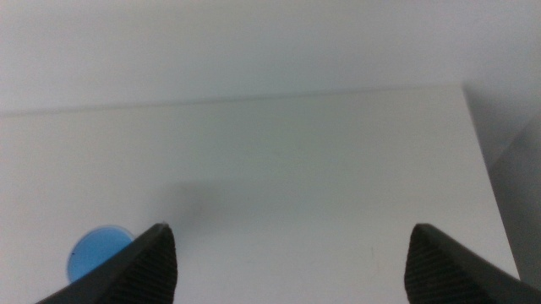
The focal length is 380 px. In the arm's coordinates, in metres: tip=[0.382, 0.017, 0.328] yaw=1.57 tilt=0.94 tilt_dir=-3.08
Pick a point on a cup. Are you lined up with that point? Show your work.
Cup: pixel (96, 252)
Going straight down, the gripper lands: below the image
Gap right in the image: about -0.208 m
Gap up in the image: about 0.097 m
Image right, in the arm's axes = (cos(yaw), sin(yaw)) = (cos(1.57), sin(1.57)) = (0.001, 1.000)
Image up, in the arm's axes = (-sin(yaw), cos(yaw)) = (-1.000, 0.001)
Move = gap right * image right + gap up * image up = -0.208 * (0.001, 1.000) + 0.097 * (-1.000, 0.001) = (-0.097, -0.208) m
New position = tip + move = (0.382, 0.017) + (-0.097, -0.208) = (0.285, -0.191) m
Length of the move = sqrt((-0.097)^2 + (-0.208)^2) = 0.230 m
Lined up (within 0.02 m)? 0.230 >= 0.02, so no
